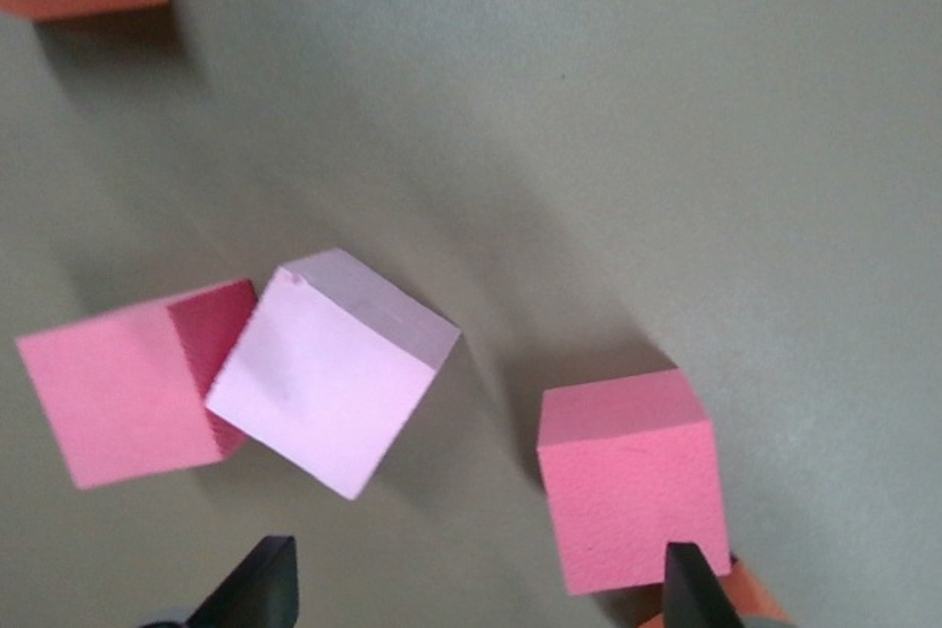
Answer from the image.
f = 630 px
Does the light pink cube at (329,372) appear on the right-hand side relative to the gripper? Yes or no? no
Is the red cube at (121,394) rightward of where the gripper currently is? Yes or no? no
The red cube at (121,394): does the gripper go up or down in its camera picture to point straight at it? up
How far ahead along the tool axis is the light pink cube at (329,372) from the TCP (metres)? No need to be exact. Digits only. 0.05
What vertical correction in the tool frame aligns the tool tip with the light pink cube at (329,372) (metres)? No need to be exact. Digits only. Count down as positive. -0.05
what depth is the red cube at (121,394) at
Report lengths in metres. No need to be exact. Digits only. 0.22
